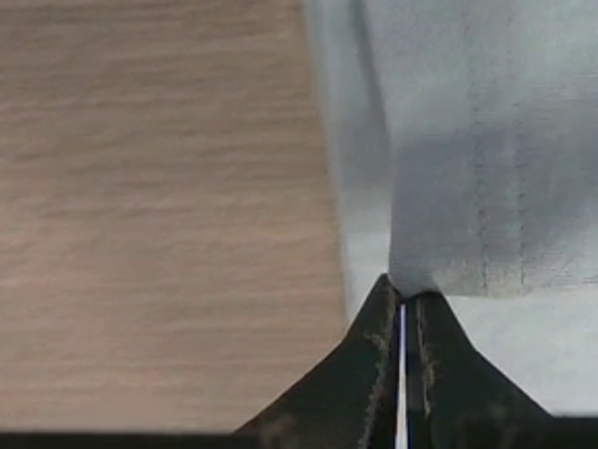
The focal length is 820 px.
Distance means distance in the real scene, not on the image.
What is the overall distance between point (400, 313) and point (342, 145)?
45mm

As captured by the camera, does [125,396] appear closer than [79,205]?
No

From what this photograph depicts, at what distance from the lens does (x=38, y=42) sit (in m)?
0.150

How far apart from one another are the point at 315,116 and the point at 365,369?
6.6 cm

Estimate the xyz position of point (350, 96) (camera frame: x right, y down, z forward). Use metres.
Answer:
(0.010, -0.023, 0.148)

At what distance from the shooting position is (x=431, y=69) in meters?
0.141

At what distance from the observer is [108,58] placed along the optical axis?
0.150 m

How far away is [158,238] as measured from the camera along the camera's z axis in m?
0.185

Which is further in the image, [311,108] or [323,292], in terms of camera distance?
[323,292]

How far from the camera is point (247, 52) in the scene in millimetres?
145

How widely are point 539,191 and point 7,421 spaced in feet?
0.577

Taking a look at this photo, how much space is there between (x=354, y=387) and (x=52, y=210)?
0.359ft

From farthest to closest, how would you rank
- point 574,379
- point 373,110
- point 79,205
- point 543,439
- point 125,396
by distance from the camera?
point 125,396
point 574,379
point 79,205
point 373,110
point 543,439

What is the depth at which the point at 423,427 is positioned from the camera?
83 millimetres

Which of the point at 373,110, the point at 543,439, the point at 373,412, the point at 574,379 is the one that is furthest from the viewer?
the point at 574,379

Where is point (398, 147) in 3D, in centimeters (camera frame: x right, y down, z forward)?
(1.9, -1.5, 15.5)

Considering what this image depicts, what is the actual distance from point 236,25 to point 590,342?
0.377 ft

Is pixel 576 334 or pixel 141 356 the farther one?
pixel 141 356

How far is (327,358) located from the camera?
10.4 cm

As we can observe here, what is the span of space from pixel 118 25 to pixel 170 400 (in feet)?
0.406

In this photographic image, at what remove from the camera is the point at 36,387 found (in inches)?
9.42

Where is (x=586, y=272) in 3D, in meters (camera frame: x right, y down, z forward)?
(0.063, 0.011, 0.173)

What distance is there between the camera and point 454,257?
0.576 ft
